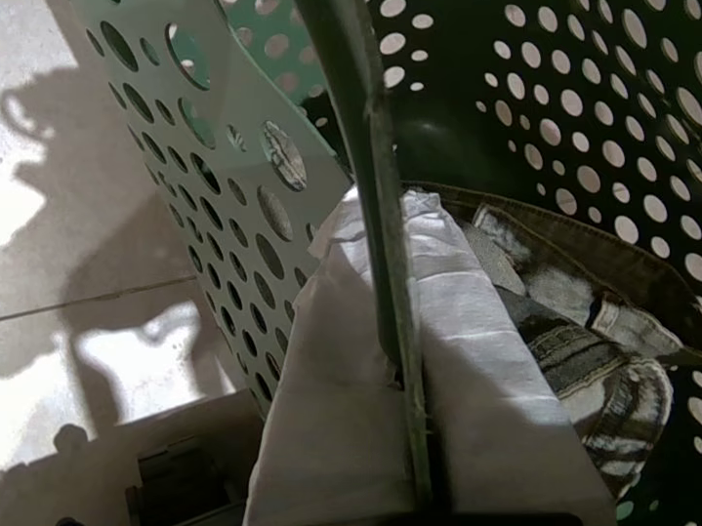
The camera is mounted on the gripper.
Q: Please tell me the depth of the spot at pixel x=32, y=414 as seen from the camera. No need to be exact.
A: About 50 centimeters.
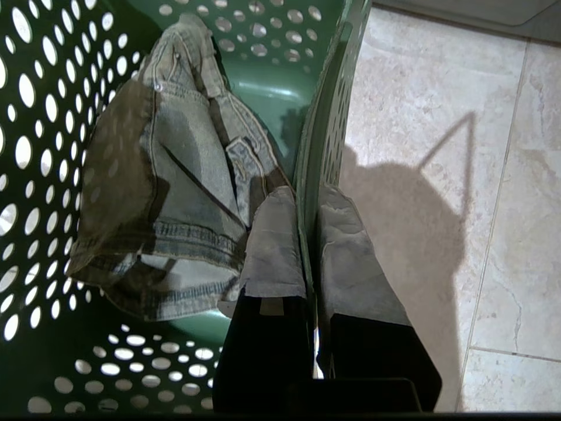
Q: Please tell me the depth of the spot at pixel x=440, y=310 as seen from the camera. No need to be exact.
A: About 47 centimeters.
